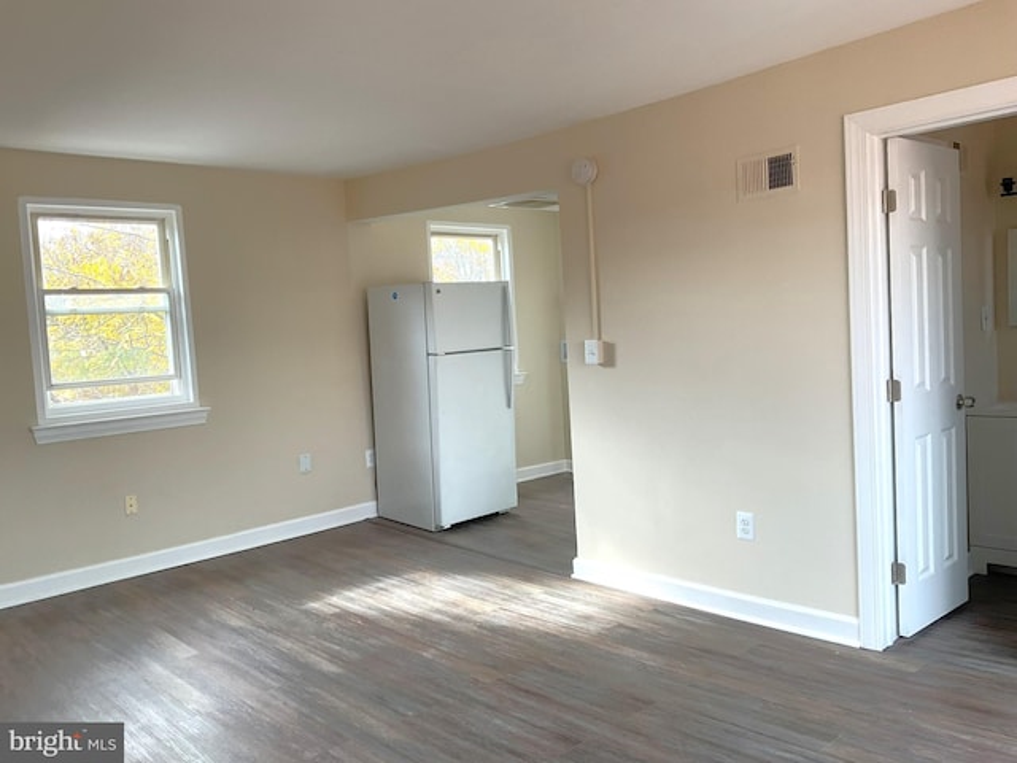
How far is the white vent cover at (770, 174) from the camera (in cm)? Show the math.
Edge pixels: (735, 180), (797, 167)
Real span ~ 25.4 cm
Apparent span = sqrt((797 - 735)**2 + (180 - 167)**2) = 63 px
Focal length ~ 840 px
Depth = focal length * real span / apparent span = 840 * 25.4 / 63 = 338.7 cm
